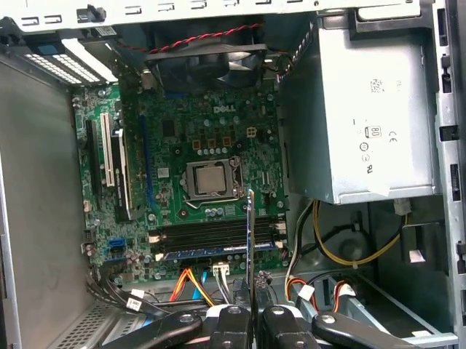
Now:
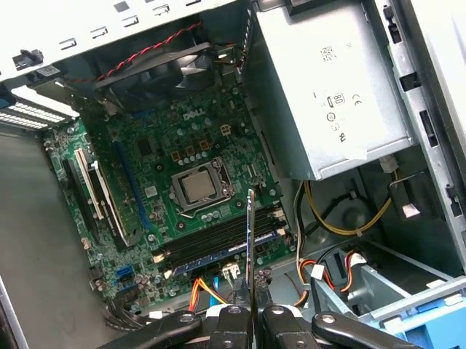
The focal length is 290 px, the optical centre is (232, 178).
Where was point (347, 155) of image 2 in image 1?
[370, 188]
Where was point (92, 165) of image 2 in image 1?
[117, 132]
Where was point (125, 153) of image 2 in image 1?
[148, 129]
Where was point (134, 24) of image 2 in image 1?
[201, 8]
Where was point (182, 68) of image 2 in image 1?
[229, 62]
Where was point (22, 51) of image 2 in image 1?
[88, 5]
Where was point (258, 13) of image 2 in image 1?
[321, 29]
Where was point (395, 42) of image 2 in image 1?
[444, 91]
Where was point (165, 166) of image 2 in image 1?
[183, 152]
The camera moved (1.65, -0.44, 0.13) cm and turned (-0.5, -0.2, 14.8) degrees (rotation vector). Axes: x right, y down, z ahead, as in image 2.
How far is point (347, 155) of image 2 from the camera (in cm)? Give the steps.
Match in image 1: (370, 188)
Lens distortion: small
With the camera's turn undone = (370, 188) rotated by (0.5, 0.2, -14.8) degrees = (369, 150)
Parallax in x = 369 - 347 = 22 px
Pixels from centre = 369 - 232 = 137 px
Depth = (focal length * move right - pixels from centre * move ahead) / parallax = (290 * 1.65 - 137 * 0.13) / 22 = (478.5 - 17.81) / 22 = 460.69 / 22 = 20.9 cm
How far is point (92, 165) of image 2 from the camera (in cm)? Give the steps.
Match in image 1: (117, 132)
Lens distortion: small
With the camera's turn undone = (117, 132) rotated by (0.5, 0.2, -14.8) degrees = (110, 160)
Parallax in x = 110 - 92 = 18 px
Pixels from centre = 110 - 232 = -122 px
Depth = (focal length * move right - pixels from centre * move ahead) / parallax = (290 * 1.65 - (-122) * 0.13) / 18 = (478.5 - (-15.86)) / 18 = 494.36 / 18 = 27.5 cm
